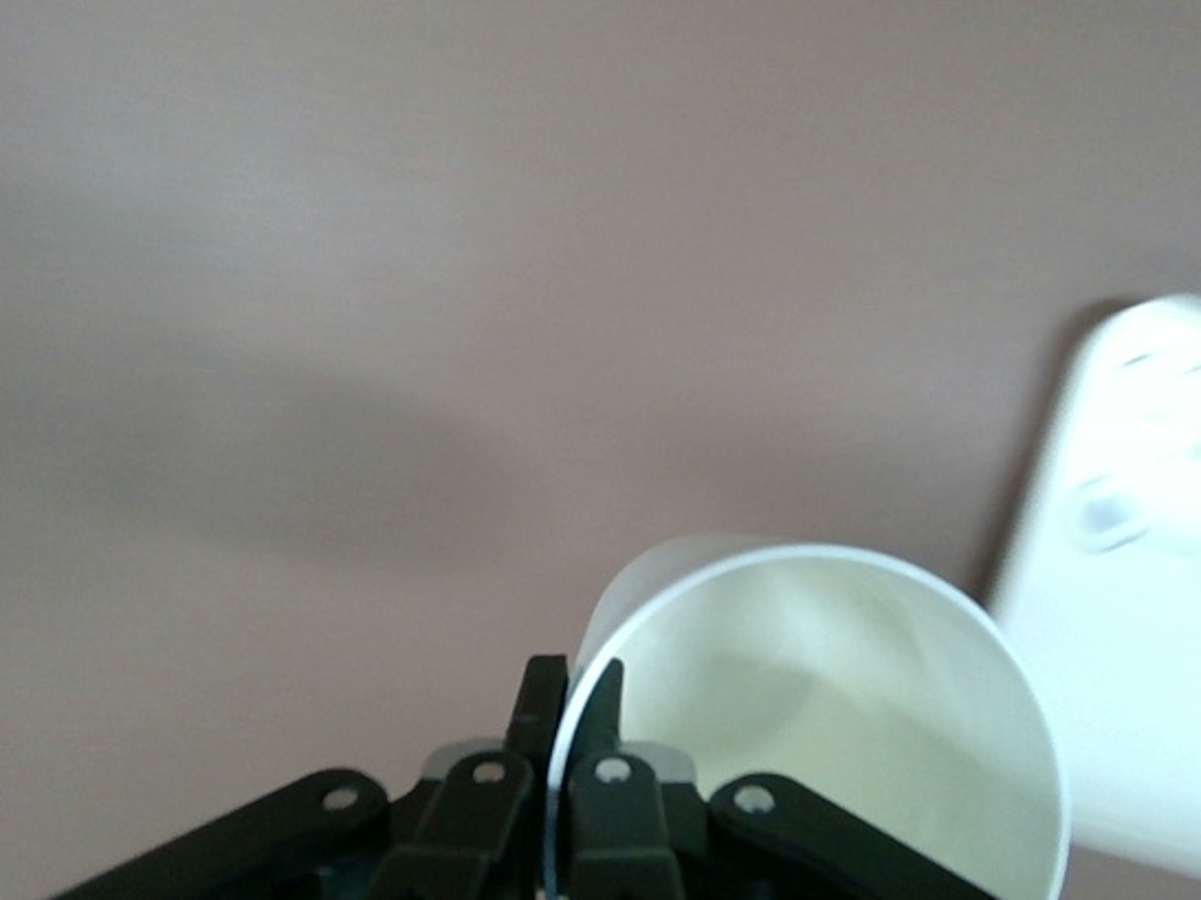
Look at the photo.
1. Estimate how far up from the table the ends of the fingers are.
18.1 centimetres.
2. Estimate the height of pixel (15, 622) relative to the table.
0.0 centimetres.
